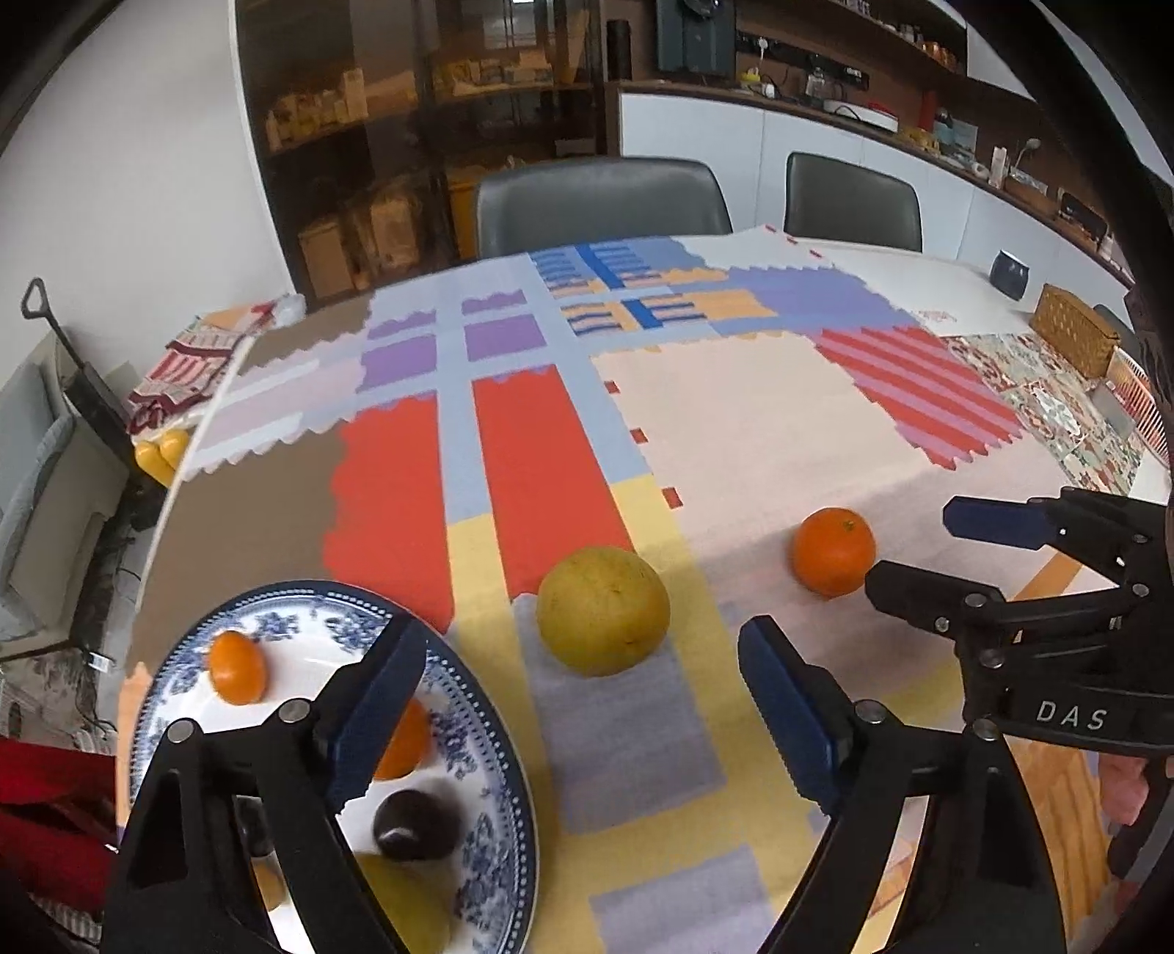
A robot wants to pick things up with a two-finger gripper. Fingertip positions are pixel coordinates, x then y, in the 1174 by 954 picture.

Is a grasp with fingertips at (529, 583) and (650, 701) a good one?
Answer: Yes

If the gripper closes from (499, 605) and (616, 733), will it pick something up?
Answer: No

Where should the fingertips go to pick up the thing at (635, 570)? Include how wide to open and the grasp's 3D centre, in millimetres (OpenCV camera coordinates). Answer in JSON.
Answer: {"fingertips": [[514, 625], [692, 623]], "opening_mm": 70, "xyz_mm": [8, 49, 170]}

